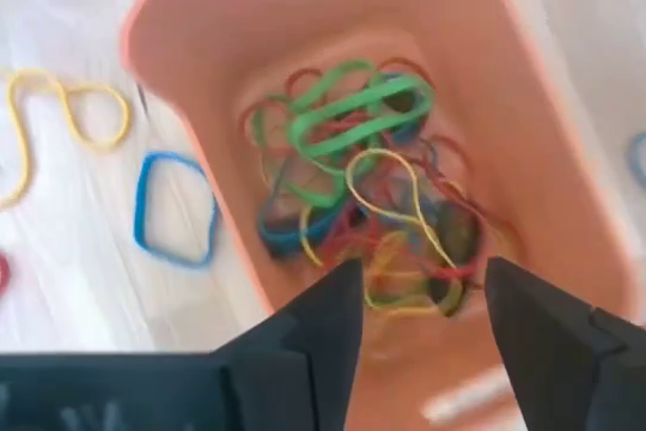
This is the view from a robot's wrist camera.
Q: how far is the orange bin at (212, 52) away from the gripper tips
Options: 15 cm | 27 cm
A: 15 cm
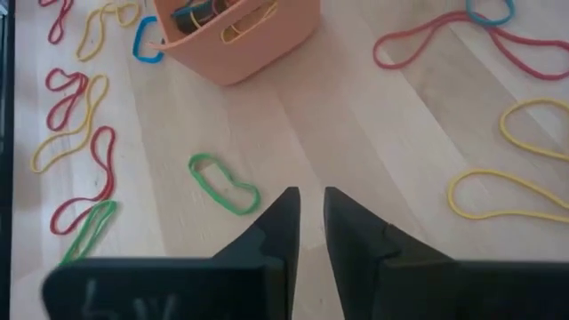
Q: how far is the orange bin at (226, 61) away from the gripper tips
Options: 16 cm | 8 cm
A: 16 cm
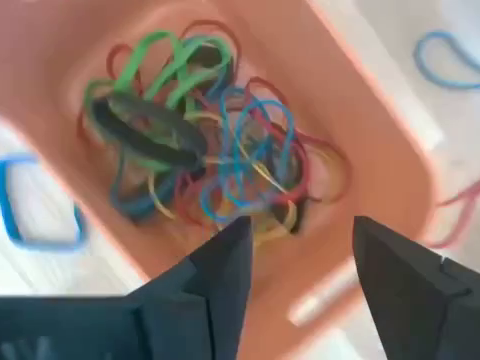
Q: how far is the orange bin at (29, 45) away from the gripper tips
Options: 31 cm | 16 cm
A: 16 cm
